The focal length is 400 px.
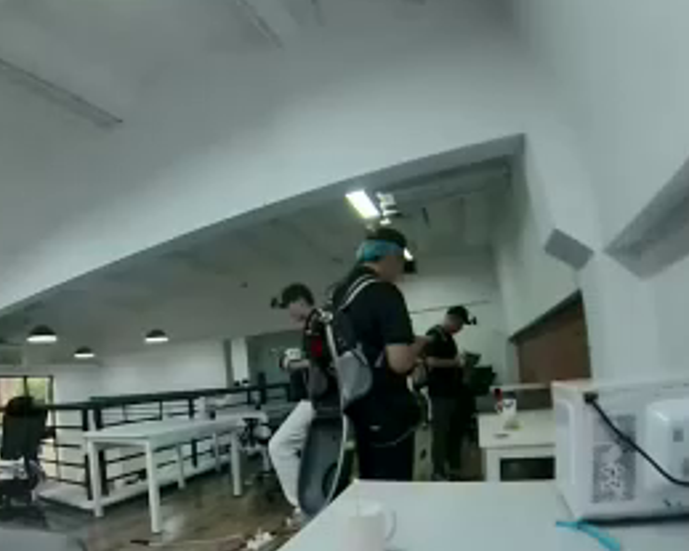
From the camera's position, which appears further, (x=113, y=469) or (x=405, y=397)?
(x=113, y=469)

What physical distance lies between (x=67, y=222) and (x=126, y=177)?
2.725ft

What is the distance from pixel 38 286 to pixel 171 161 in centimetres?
192.1

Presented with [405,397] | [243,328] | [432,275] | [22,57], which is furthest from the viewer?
[432,275]

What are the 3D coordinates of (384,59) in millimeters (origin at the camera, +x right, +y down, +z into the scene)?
(294, -1278, 2471)

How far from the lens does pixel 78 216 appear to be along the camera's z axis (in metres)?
3.108

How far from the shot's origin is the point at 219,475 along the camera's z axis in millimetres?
4012

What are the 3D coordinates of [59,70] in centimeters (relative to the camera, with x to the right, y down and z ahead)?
(-199.2, -172.2, 249.9)

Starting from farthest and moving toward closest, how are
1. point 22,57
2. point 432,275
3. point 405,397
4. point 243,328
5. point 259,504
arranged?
point 432,275 → point 243,328 → point 259,504 → point 22,57 → point 405,397

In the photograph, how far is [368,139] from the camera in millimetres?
2396

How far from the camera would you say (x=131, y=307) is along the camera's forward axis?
4.848 m

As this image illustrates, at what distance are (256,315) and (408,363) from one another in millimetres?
4020

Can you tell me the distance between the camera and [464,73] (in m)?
2.299

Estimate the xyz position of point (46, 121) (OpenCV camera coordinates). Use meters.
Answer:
(-2.536, -1.580, 2.973)

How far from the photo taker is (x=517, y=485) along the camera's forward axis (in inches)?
38.82

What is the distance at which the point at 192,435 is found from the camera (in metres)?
2.847

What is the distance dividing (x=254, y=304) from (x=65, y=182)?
9.617 feet

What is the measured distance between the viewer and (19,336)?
4.229 m

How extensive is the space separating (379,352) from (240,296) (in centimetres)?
401.8

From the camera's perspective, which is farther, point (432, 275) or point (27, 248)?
point (432, 275)

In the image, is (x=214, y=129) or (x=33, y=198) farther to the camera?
(x=33, y=198)

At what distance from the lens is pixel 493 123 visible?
219.3 cm

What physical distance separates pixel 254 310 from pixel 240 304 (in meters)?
0.198
